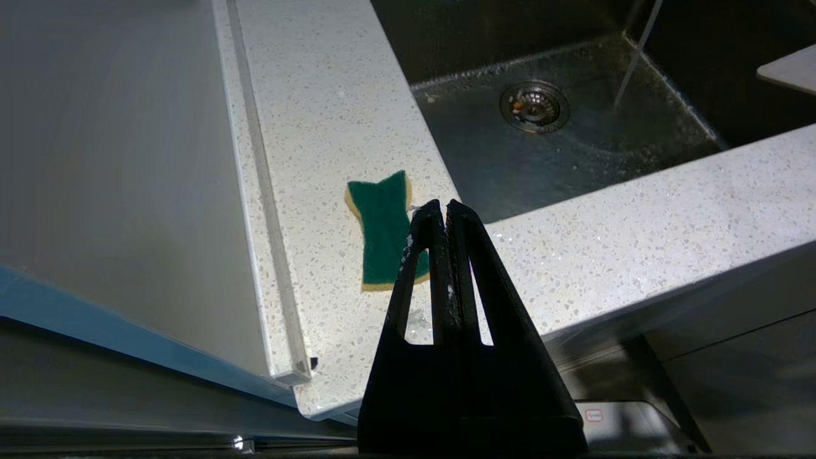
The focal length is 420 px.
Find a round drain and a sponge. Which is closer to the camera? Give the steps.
Round drain: pixel (533, 104), depth ≈ 71.1 cm
Sponge: pixel (378, 201), depth ≈ 35.1 cm
Compare the depths: 35.1 < 71.1
Closer: sponge
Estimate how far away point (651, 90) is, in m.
0.718
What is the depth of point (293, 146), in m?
0.382
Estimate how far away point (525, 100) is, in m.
0.715
